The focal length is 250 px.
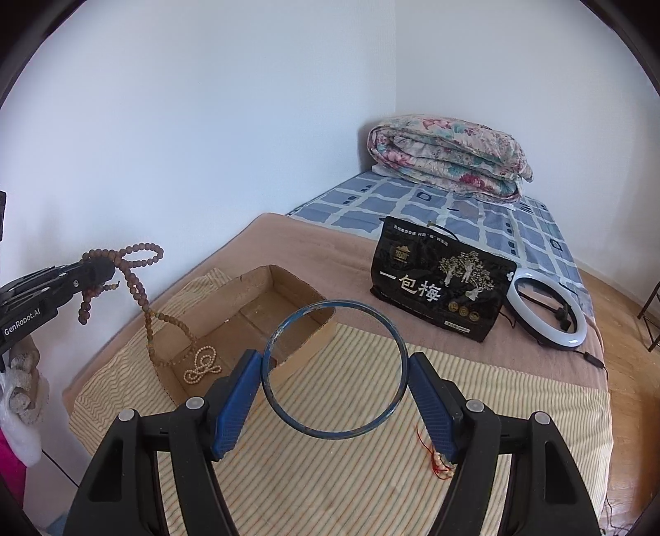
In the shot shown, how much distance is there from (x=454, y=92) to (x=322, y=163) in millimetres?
981

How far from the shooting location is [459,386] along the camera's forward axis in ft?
1.05

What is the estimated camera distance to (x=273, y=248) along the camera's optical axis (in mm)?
596

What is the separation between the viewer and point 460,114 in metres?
1.06

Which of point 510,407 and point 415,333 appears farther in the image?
point 415,333

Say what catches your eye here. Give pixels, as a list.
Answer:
- bangle (335,371)

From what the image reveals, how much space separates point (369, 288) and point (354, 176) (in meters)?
0.83

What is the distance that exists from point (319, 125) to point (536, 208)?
1.14 m

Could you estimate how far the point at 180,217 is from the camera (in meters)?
0.48

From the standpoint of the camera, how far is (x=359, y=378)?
0.34m

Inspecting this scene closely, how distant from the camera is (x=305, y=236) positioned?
629mm

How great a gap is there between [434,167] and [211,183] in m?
0.89

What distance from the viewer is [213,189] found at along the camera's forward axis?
0.53 meters

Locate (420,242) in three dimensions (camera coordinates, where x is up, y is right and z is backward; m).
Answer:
(0.071, 0.144, -0.392)

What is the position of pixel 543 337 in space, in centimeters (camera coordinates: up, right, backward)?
(-9.4, 39.4, -34.3)

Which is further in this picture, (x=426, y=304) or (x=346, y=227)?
(x=346, y=227)

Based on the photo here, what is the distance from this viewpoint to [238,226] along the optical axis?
643 mm

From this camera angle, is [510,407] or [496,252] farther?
[496,252]
